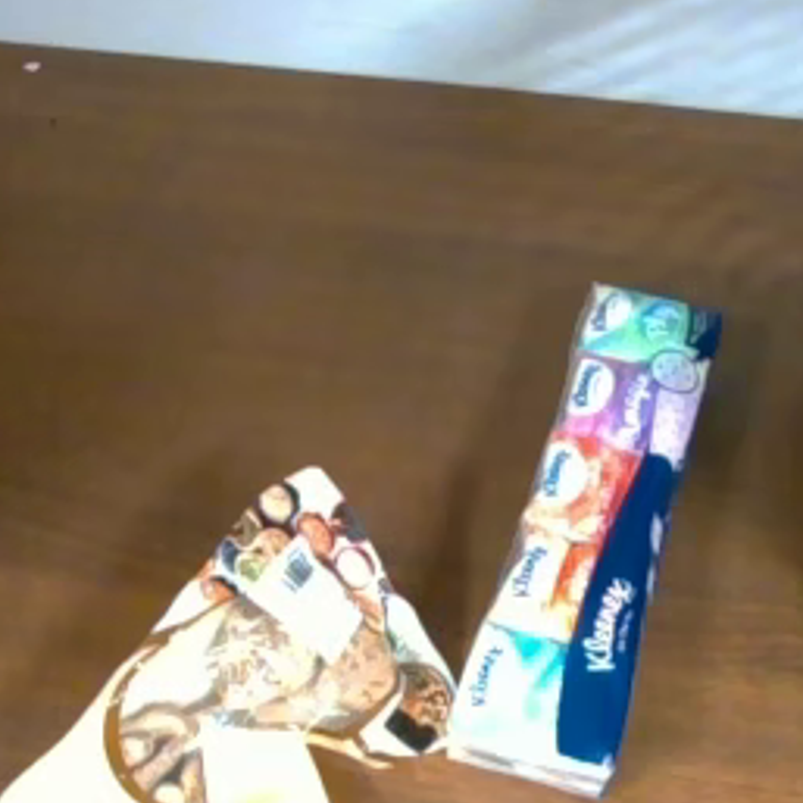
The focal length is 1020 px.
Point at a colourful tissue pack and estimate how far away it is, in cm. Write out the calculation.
Location: (548, 673)
Endpoints: (523, 519), (656, 554)
Apparent span = sqrt((656 - 523)**2 + (554 - 519)**2) = 138 px
True span ~ 6.4 cm
Distance from the camera = focal length * true span / apparent span = 1020 * 6.4 / 138 = 47.3 cm
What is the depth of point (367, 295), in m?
0.621
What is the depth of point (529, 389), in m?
0.586
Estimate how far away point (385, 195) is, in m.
0.663
